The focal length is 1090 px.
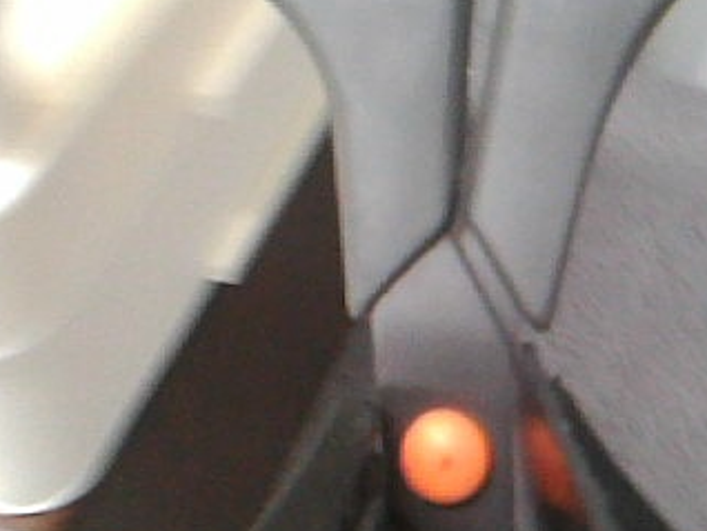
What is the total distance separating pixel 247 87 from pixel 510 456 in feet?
0.629

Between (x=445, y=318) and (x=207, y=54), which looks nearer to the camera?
(x=445, y=318)

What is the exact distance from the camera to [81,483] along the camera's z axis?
0.263 meters

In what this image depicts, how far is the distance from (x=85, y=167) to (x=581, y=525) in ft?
0.507

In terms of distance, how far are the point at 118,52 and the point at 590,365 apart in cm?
36.7

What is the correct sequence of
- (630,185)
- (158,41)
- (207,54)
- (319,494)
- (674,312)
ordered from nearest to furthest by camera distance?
(319,494) → (158,41) → (207,54) → (674,312) → (630,185)

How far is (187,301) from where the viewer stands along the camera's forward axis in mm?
288

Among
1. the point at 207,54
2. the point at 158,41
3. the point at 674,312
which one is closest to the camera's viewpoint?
the point at 158,41

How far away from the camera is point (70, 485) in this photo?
0.853ft

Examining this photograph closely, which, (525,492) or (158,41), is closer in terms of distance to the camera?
(525,492)

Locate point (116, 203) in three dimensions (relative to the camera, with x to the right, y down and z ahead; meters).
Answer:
(-0.049, -0.013, 0.234)

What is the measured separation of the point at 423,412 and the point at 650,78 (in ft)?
1.941

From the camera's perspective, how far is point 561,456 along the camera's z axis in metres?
0.094

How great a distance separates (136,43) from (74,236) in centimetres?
4.1

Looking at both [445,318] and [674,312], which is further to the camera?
[674,312]

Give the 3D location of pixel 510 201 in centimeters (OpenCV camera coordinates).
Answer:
(1.4, -0.6, 9.9)

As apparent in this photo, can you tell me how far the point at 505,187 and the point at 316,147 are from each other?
0.839 feet

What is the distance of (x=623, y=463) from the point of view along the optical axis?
1.657 feet

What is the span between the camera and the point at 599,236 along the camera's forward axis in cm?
58.3

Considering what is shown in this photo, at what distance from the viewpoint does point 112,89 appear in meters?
0.218

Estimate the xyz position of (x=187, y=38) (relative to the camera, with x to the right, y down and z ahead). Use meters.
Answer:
(-0.037, -0.050, 0.243)

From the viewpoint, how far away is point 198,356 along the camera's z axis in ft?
1.012

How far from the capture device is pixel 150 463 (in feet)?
0.984
